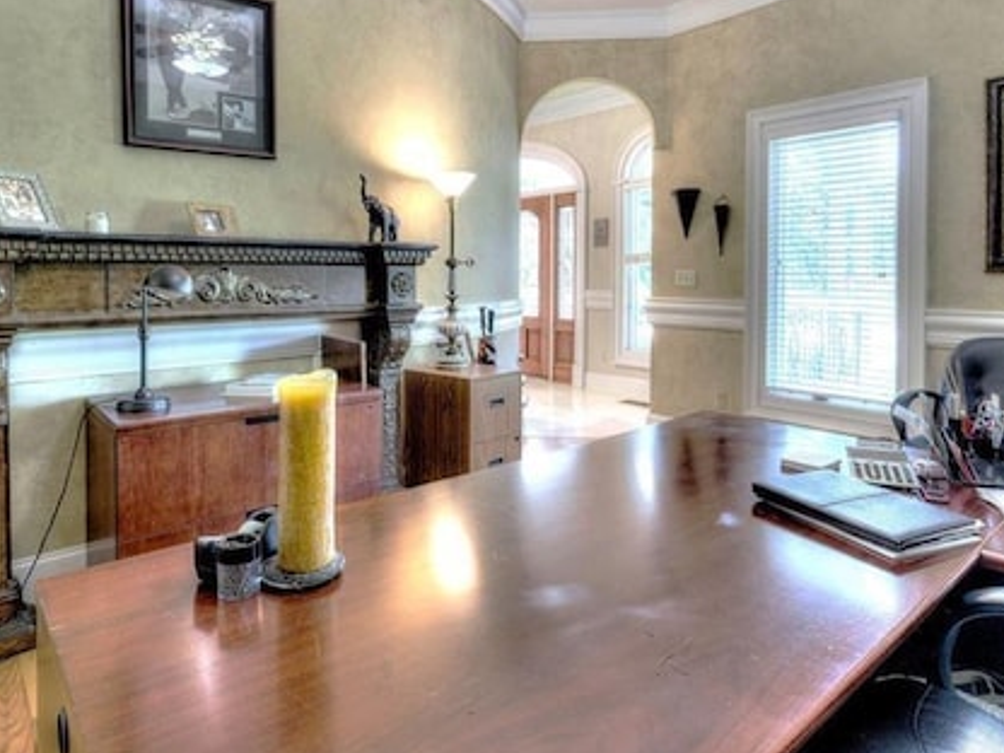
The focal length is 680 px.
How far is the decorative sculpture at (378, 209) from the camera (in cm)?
314.0
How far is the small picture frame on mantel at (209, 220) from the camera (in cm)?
275.9
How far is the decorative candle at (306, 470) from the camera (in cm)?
96.6
